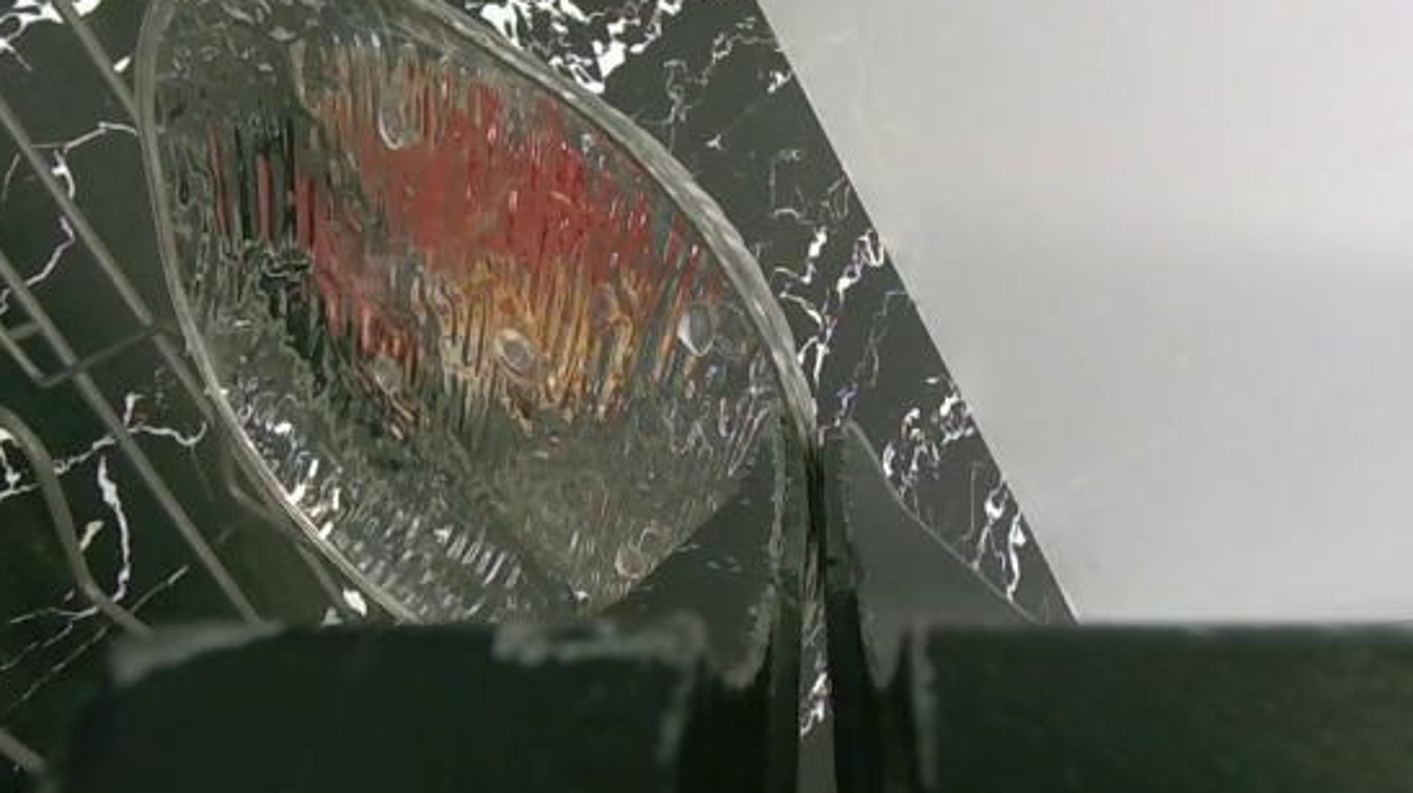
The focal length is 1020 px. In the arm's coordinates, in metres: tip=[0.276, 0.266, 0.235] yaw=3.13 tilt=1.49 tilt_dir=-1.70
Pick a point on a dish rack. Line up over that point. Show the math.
Dish rack: at (27, 331)
Where the gripper would land: (375, 570)
Offset right in the image ~ -0.048 m
Offset up in the image ~ 0.071 m
Image right, in the arm's axes = (cos(yaw), sin(yaw)) = (cos(3.13), sin(3.13)) = (-1.000, 0.012)
Image up, in the arm's axes = (-sin(yaw), cos(yaw)) = (-0.012, -1.000)
Move = offset right * image right + offset up * image up = -0.048 * (-1.000, 0.012) + 0.071 * (-0.012, -1.000) = (0.047, -0.072) m
New position = tip + move = (0.276, 0.266) + (0.047, -0.072) = (0.323, 0.194) m
Distance to move = sqrt(0.047**2 + (-0.072)**2) = 0.086 m
Lined up before the move (within 0.02 m)? 0.086 >= 0.02, so no
